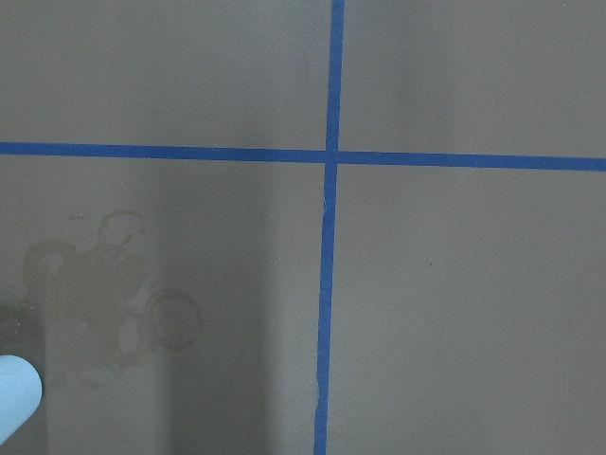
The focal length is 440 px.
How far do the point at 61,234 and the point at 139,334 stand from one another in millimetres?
105

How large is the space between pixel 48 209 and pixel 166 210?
0.099 metres

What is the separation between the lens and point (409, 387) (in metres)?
0.353

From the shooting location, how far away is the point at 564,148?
341 millimetres

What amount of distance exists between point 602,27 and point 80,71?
16.37 inches

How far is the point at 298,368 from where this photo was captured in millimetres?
356

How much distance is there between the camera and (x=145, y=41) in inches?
13.86

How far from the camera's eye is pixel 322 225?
35.1 centimetres

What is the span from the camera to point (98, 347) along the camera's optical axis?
0.362 meters

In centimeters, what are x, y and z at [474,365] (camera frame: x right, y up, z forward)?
(13.8, -11.2, 35.1)

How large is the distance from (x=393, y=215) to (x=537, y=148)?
4.87 inches

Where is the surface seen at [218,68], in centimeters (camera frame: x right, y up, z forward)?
(-6.8, 12.6, 35.0)

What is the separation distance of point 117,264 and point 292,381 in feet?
0.564

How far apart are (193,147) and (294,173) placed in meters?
0.085

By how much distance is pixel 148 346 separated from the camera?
0.360 metres

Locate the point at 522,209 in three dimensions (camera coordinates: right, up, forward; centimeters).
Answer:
(17.3, 1.3, 34.4)

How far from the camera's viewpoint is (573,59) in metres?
0.338

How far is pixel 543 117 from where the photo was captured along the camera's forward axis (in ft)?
1.119
